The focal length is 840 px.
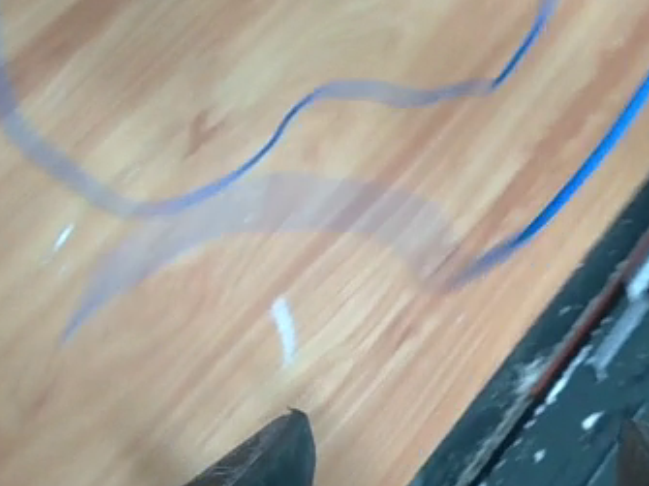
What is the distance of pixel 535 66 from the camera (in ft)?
1.54

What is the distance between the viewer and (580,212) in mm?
484

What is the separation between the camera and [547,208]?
0.48 metres

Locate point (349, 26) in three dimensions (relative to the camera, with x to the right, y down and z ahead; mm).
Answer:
(14, -105, 424)

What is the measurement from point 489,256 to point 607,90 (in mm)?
128

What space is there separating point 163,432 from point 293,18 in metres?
0.20

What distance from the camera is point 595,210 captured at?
1.609 feet

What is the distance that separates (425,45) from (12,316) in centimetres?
23.4

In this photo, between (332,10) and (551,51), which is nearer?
(332,10)

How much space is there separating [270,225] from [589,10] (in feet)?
0.76

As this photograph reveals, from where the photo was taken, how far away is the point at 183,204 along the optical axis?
395 millimetres

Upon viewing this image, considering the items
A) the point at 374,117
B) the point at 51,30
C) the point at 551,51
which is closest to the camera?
the point at 51,30

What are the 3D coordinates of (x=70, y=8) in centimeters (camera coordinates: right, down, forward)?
(-10.1, -9.4, 37.6)

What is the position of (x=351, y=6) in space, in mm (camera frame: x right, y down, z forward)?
(15, -114, 424)

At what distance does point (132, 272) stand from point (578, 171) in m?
0.26

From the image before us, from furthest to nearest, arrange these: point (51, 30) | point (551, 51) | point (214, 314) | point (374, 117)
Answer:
point (551, 51) > point (374, 117) > point (214, 314) > point (51, 30)

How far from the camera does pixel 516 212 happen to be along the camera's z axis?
466mm

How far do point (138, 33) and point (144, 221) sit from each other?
8.0 centimetres

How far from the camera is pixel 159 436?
15.44 inches

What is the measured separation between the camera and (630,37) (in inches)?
19.49

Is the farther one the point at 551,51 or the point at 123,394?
the point at 551,51

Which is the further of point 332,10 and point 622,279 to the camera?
point 622,279

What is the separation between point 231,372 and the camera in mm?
405
